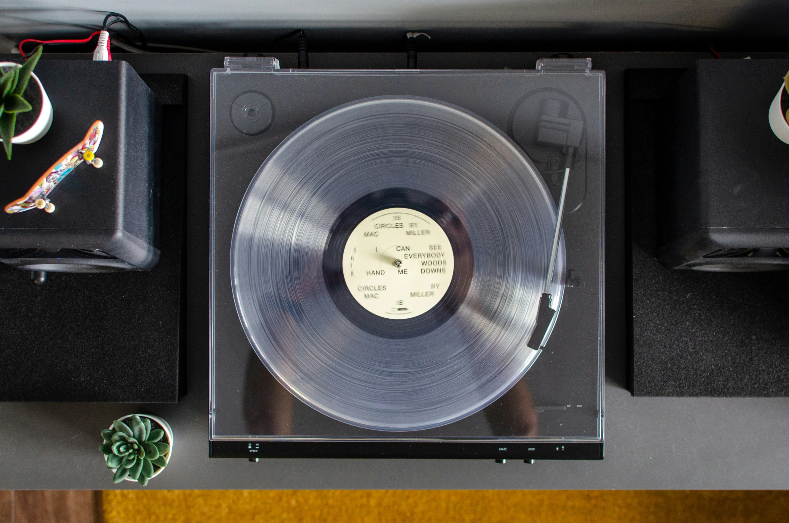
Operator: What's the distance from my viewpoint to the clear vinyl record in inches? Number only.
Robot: 22.9
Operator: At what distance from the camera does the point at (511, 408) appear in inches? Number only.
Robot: 23.1
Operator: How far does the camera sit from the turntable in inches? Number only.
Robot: 22.9
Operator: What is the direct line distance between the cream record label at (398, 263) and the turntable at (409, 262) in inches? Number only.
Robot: 0.4
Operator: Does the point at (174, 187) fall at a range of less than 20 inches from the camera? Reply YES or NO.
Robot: NO
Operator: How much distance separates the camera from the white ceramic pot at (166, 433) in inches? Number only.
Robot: 24.0
